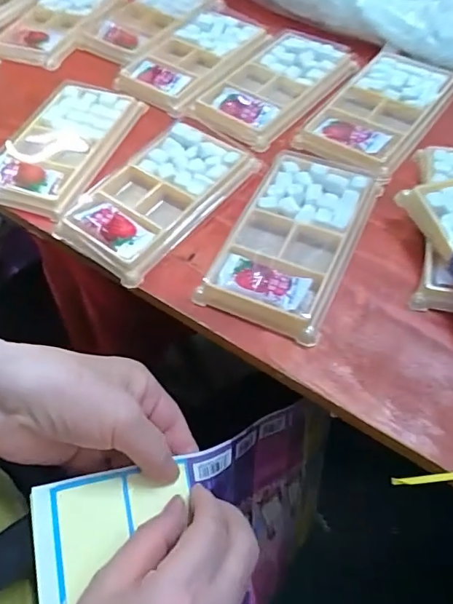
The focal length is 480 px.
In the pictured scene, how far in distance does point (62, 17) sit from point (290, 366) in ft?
1.434

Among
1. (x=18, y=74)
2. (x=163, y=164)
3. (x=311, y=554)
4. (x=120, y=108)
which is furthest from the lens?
(x=311, y=554)

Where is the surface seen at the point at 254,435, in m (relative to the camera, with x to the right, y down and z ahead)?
(0.021, 0.098, 0.352)

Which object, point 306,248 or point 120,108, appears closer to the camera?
point 306,248

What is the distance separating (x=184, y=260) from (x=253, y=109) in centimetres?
14.9

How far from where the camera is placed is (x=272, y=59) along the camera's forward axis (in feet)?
1.392

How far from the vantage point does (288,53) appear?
16.67 inches

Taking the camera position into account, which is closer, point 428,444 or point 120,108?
point 428,444

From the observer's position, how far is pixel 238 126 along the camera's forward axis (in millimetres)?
376

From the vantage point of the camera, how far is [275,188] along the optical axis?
33.0cm

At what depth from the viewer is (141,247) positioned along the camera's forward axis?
314mm

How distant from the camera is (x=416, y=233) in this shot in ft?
1.038

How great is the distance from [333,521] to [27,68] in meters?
0.835

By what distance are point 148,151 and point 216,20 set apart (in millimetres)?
195

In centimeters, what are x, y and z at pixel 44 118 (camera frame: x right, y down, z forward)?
(-14.9, -15.0, 39.2)

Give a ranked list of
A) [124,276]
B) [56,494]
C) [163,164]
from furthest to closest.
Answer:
[163,164]
[124,276]
[56,494]

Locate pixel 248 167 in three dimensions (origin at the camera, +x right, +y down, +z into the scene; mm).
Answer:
(16, -99, 354)

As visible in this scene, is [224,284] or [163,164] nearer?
[224,284]

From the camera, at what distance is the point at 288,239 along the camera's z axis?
31.6cm

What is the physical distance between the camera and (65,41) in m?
0.462

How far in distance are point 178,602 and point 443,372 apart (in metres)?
0.177

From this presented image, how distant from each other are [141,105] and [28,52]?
15.1 cm

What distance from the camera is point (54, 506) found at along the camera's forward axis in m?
0.268
